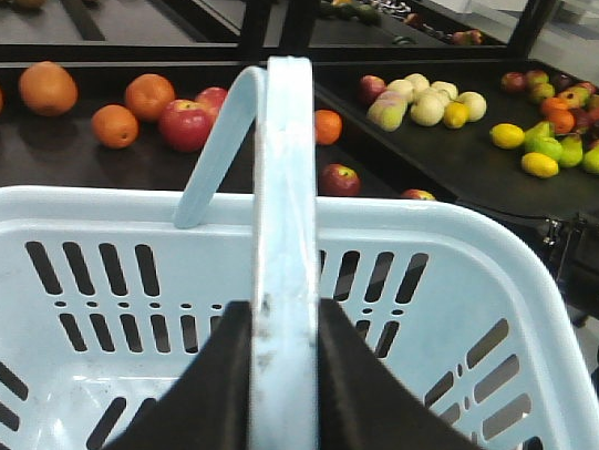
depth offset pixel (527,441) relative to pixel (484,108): -124.1 cm.
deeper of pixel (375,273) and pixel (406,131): Pixel (406,131).
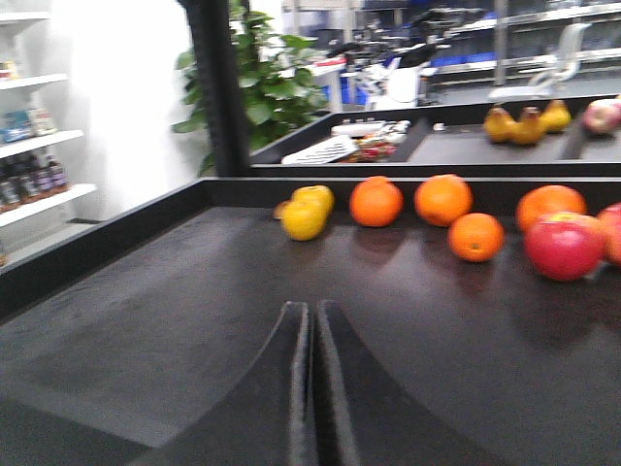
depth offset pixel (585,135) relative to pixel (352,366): 121.1 cm.
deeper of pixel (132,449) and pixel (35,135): Pixel (35,135).
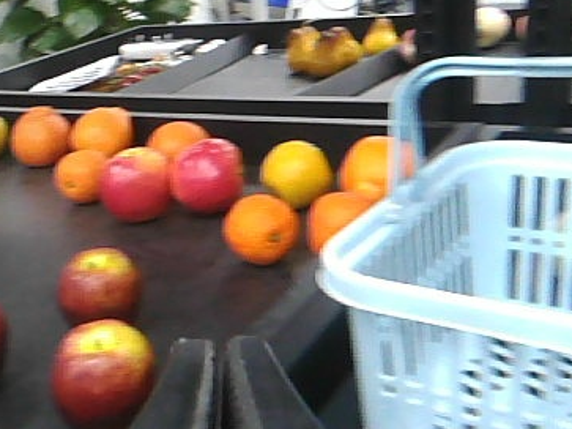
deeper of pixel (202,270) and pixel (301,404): Pixel (202,270).
